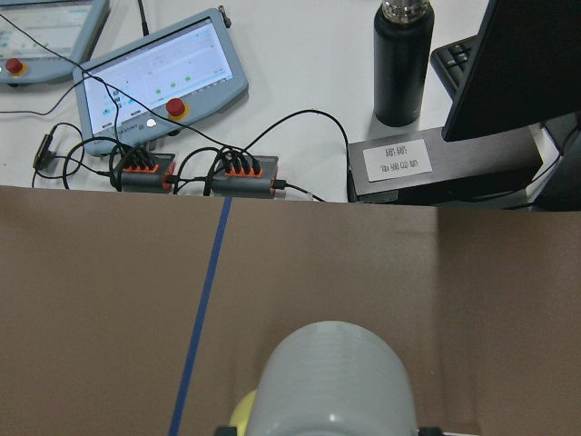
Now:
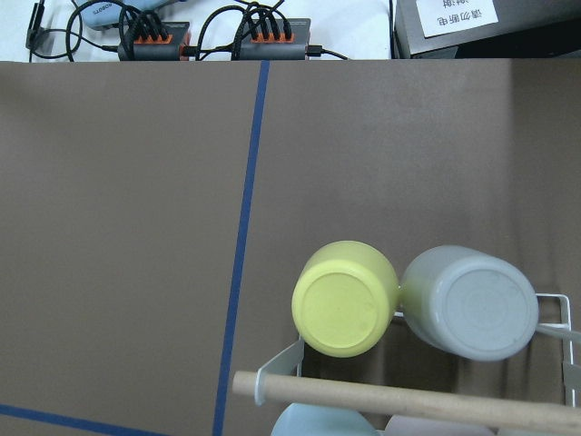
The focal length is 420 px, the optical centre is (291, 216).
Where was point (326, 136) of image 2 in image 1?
[275, 268]
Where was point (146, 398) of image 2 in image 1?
out of view
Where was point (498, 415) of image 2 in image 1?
out of view
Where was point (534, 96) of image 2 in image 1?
[458, 241]
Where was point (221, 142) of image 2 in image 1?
[183, 268]
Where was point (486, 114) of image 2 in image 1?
[415, 255]
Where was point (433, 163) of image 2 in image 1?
[368, 298]
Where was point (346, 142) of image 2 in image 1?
[292, 274]
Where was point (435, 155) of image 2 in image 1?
[370, 291]
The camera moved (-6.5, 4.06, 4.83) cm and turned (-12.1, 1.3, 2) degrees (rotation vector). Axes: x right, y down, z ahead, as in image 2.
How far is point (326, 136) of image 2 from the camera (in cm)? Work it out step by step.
Match in image 1: (275, 268)
Lens distortion: small
Corrected for the turn = (275, 268) rotated by (12.1, -1.3, -2) degrees = (266, 180)
Parallax in x = 266 - 326 = -60 px
Pixels from centre = 266 - 291 = -25 px
Depth = (focal length · move right - pixels from centre · move ahead) / parallax = (420 · (-6.5) - (-25) · 4.83) / (-60) = (-2730 - (-120.75)) / (-60) = -2609.25 / (-60) = 43.5 cm
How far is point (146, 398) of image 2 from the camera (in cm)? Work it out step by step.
Match in image 1: out of view, so can't triangulate
Estimated depth ≈ 41.4 cm
